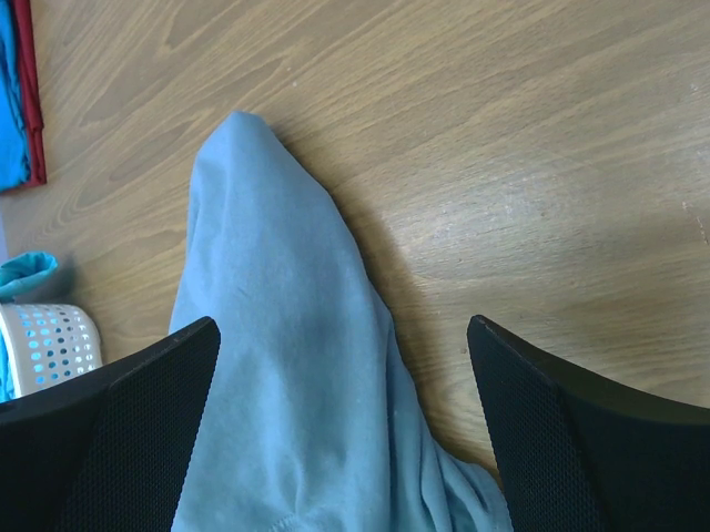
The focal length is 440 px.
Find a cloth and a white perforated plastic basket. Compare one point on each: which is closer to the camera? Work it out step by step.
Cloth: pixel (314, 440), depth ≈ 20.4 cm
White perforated plastic basket: pixel (52, 343), depth ≈ 43.0 cm
Compare the depths: 20.4 < 43.0
Closer to the camera: cloth
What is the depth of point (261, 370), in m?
0.211
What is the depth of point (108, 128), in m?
0.422
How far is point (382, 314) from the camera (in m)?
0.217
